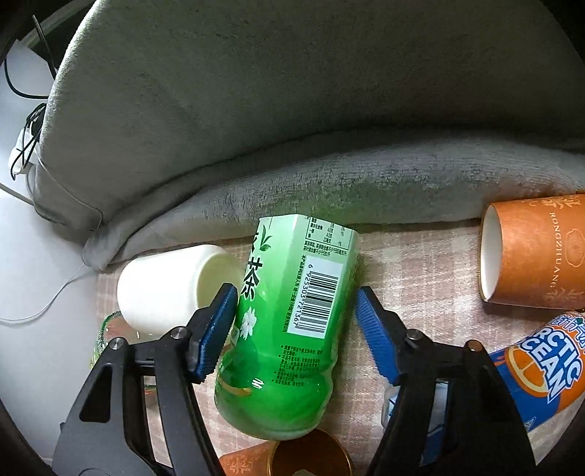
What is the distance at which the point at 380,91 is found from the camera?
0.298 ft

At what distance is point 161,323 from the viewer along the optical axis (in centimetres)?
11.7

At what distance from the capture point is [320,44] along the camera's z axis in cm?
7.0

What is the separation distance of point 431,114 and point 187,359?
16.2 cm

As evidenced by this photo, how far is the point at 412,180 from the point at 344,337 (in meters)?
0.102

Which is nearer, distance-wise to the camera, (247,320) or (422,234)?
(247,320)

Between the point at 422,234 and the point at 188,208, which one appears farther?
the point at 188,208

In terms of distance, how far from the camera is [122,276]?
0.457ft

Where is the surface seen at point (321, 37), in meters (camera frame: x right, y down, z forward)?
(0.011, -0.080, 0.067)

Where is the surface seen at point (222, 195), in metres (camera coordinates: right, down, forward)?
(-0.050, -0.025, 0.149)

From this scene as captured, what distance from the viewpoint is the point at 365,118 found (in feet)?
0.359

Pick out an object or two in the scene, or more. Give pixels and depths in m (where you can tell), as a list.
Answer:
- green tea cup (289, 322): 0.094 m
- blue-and-orange cup (541, 374)
- grey blanket roll (293, 128): 0.123 m
- white cup (164, 286): 0.115 m
- copper cup (293, 457)
- checked cloth (420, 264): 0.125 m

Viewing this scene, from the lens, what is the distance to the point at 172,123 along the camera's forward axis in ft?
0.376

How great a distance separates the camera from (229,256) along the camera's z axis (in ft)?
0.444

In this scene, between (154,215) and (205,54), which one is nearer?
(205,54)

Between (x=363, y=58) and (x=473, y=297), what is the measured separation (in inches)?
5.73

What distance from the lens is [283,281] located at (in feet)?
0.316

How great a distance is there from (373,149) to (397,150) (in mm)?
13
